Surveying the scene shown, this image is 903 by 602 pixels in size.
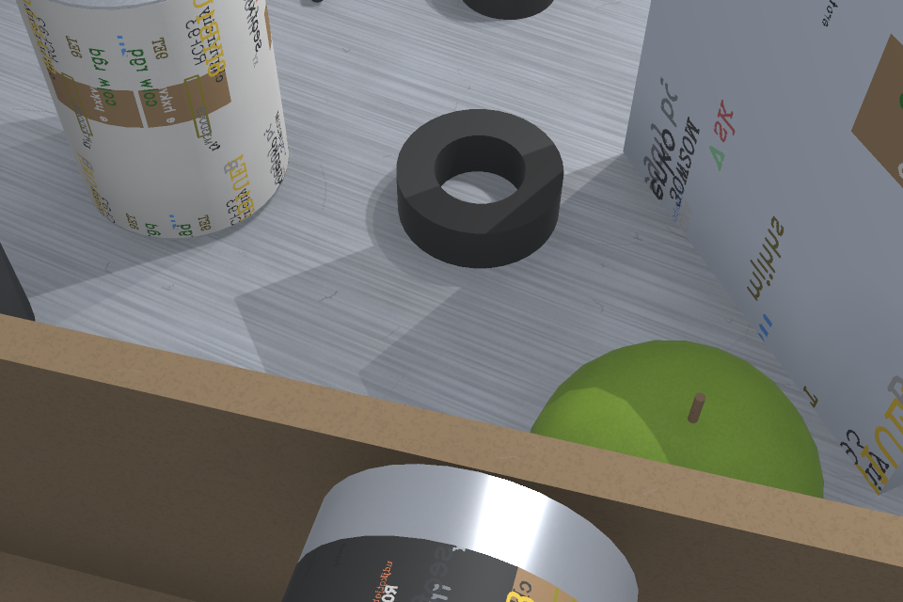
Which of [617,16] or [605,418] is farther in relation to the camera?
[617,16]

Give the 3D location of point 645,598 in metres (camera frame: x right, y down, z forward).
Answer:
(0.042, 0.064, 0.249)

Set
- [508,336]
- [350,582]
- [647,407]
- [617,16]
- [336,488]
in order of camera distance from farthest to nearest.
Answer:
[617,16], [508,336], [647,407], [336,488], [350,582]

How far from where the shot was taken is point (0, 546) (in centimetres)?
33.2

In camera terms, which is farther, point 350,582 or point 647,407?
point 647,407

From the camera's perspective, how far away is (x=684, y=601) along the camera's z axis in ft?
0.804

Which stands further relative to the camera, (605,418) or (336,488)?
(605,418)

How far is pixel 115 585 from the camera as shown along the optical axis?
1.079 ft

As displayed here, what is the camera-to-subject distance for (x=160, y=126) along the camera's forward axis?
0.357 metres

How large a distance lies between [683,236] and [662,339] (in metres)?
0.045

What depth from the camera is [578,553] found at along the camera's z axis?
0.649ft

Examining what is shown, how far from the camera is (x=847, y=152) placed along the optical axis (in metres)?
0.306

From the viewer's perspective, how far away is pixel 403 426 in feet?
0.742

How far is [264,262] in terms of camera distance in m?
0.401

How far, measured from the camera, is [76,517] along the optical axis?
0.974 ft

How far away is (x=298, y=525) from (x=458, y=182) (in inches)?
7.44

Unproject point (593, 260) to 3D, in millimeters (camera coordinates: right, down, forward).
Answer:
(49, -14, 403)

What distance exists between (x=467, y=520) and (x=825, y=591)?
3.11 inches

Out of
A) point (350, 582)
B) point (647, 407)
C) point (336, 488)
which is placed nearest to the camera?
point (350, 582)

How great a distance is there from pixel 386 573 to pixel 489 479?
2.5cm

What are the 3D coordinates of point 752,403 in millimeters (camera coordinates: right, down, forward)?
(74, 25, 287)

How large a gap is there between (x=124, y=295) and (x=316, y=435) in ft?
0.617

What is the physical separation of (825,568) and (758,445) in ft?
0.211
